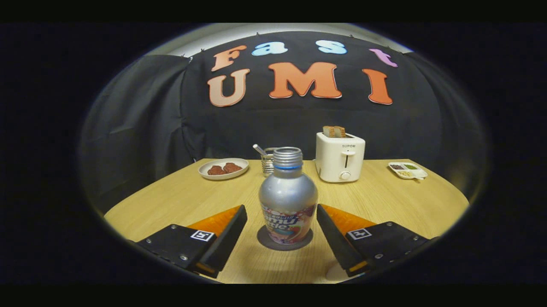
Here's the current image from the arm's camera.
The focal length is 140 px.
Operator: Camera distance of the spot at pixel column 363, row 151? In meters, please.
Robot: Roughly 0.352m
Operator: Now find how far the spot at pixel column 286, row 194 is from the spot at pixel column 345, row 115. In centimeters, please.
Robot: Roughly 66.4cm
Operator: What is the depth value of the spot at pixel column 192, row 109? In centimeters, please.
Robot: Roughly 97.1cm
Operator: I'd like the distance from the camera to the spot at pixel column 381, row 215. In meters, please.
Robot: Roughly 0.217m
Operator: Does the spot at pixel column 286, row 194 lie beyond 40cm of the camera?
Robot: No
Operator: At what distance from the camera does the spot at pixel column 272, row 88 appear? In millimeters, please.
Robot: Roughly 704mm
